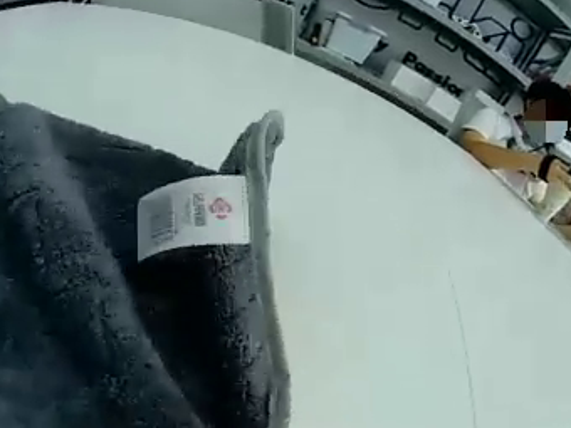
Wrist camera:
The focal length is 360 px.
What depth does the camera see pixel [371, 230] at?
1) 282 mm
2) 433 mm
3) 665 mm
1
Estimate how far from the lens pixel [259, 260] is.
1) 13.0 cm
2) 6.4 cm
1
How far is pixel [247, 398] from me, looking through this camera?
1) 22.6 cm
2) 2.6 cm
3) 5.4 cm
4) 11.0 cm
4
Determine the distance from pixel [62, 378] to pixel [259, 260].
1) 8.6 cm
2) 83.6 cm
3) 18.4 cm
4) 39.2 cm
1
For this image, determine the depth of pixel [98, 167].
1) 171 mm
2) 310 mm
1
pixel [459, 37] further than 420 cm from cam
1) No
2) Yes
1
